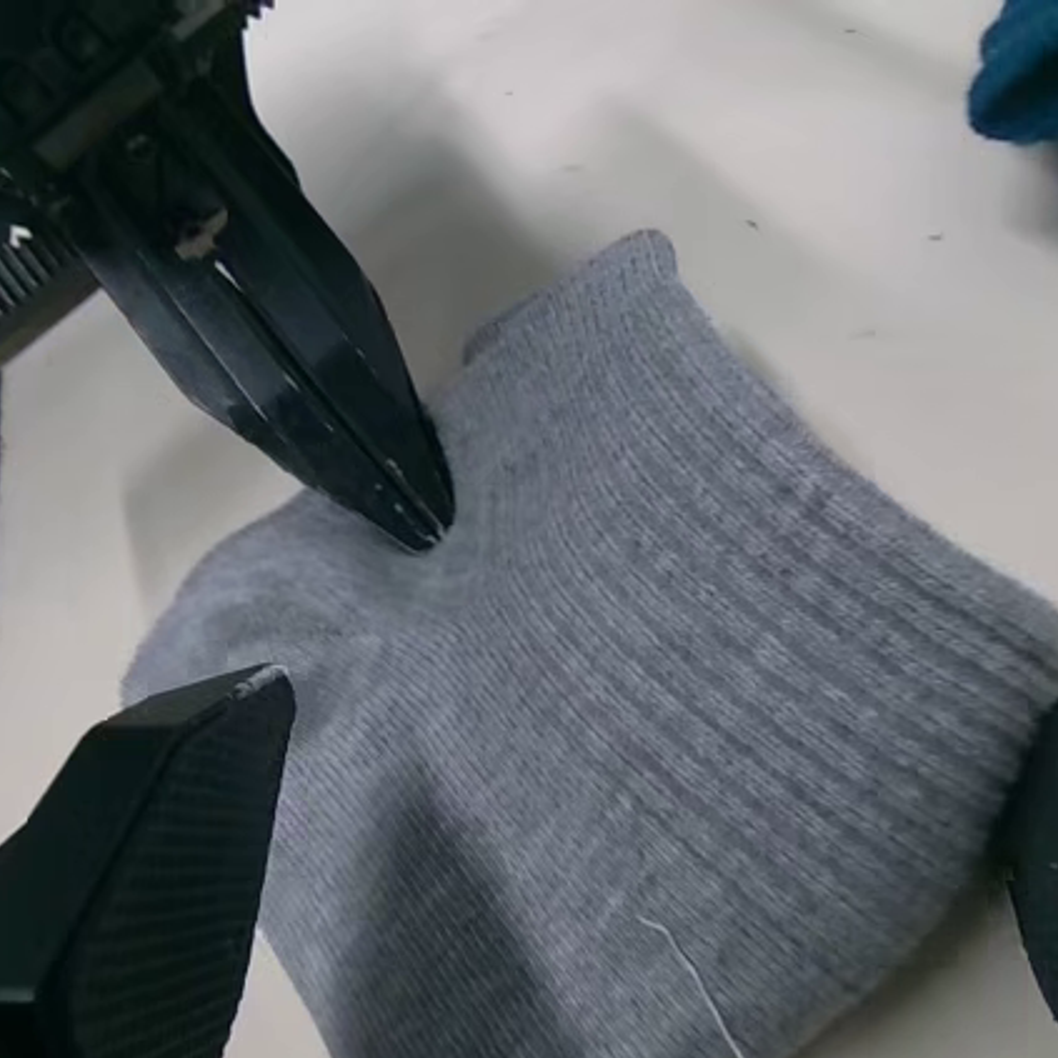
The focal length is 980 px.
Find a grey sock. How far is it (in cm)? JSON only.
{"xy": [656, 756], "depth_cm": 9.5}
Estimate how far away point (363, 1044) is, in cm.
9.9
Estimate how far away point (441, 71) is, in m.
0.252
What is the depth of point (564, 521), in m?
0.117
